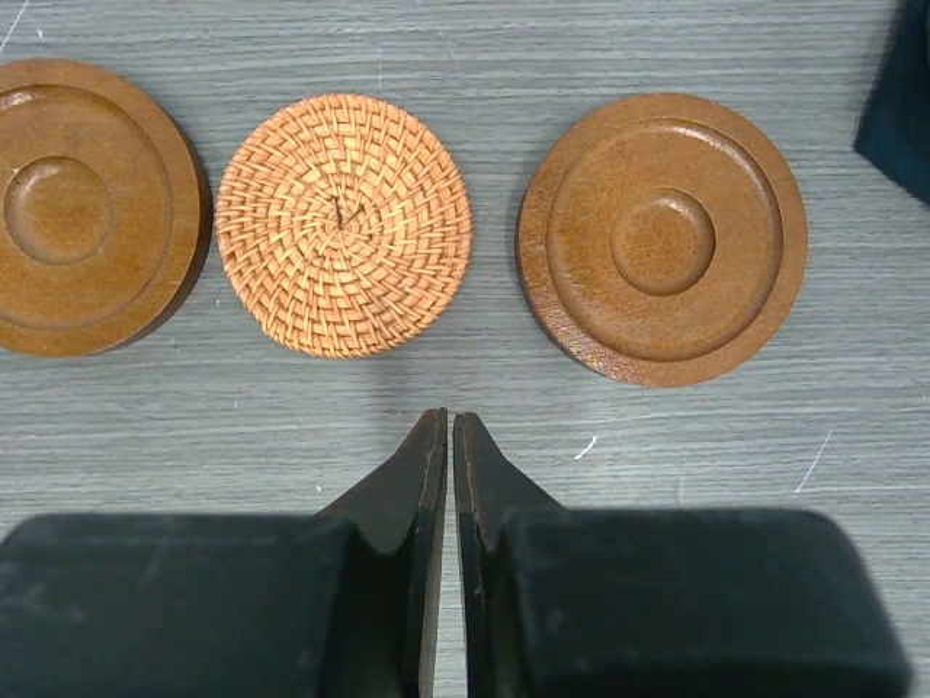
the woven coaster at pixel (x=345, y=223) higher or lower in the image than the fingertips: higher
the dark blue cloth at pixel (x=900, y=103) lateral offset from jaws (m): right: 0.169
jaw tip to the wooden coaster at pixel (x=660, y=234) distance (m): 0.123
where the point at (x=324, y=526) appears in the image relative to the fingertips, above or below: below
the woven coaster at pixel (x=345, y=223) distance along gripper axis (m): 0.094
